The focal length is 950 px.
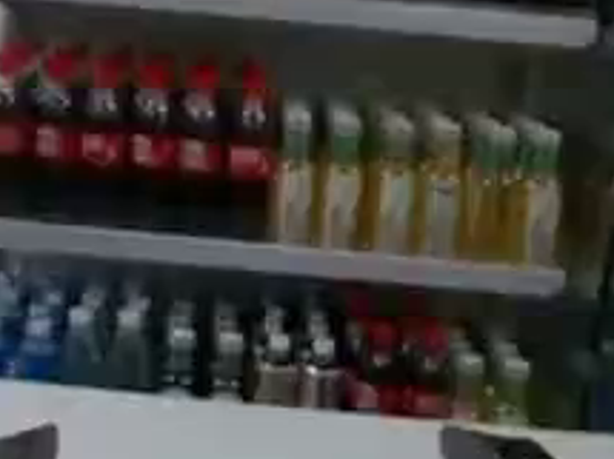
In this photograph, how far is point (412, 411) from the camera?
143.2 cm

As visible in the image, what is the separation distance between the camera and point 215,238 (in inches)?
52.82

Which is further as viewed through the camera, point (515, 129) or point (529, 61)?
point (529, 61)

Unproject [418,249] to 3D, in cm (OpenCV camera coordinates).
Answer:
(15.8, 2.9, 141.4)

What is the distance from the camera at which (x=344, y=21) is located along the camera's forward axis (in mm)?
1324

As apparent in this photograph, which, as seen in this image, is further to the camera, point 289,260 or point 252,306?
point 252,306

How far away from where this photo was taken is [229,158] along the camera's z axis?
1.362 metres

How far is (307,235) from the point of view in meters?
1.392

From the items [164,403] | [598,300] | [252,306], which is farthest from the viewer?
[252,306]

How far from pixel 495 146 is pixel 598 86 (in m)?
0.162

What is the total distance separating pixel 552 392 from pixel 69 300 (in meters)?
0.748

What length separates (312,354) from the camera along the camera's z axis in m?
1.418

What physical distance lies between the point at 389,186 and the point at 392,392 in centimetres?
30.9

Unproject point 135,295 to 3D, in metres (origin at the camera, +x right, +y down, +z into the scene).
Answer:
(-0.277, 0.105, 1.492)

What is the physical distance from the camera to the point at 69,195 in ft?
4.477

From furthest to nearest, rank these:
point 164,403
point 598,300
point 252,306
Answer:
point 252,306 → point 598,300 → point 164,403

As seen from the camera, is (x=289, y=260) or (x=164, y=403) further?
(x=289, y=260)

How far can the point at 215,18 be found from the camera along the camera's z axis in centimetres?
161.5

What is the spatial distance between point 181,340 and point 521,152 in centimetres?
57.1

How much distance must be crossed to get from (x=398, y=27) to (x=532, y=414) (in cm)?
62.6

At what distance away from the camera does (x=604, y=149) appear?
134.0 cm

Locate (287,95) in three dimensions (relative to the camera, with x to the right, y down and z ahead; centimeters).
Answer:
(-3.9, -23.4, 164.5)

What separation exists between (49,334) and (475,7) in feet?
2.577
